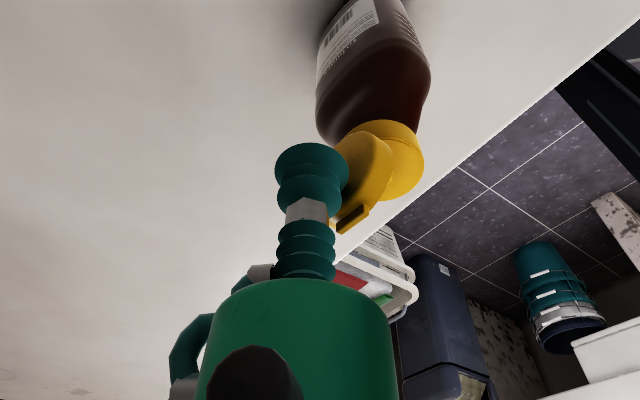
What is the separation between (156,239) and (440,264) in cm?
171.6

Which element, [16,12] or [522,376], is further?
[522,376]

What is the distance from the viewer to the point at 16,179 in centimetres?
39.6

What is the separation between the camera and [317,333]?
0.209ft

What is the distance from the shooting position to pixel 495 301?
2233 mm

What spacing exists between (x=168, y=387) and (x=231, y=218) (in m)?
0.596

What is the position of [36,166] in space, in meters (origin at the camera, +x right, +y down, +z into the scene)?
(-0.292, -0.035, 0.383)

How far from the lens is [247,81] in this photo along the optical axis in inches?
12.33

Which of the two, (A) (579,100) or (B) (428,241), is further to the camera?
(B) (428,241)

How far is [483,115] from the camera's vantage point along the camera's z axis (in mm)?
331

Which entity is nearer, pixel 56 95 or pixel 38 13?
pixel 38 13

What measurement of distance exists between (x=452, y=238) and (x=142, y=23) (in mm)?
1774

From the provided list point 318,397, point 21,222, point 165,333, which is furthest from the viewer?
point 165,333

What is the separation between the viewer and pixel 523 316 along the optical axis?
2.350 metres

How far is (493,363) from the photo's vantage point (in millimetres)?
1969

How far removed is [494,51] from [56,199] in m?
0.464

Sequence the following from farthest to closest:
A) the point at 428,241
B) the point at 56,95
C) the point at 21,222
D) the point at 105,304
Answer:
the point at 428,241 > the point at 105,304 > the point at 21,222 > the point at 56,95

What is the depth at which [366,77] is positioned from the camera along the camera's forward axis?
0.183 meters

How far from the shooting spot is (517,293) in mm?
2168

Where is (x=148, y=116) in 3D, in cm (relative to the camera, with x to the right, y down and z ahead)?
(-15.6, -7.6, 33.9)

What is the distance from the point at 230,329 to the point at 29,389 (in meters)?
1.086

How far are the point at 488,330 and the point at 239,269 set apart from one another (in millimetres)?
2062

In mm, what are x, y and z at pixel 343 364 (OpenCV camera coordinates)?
(4, 27, 61)
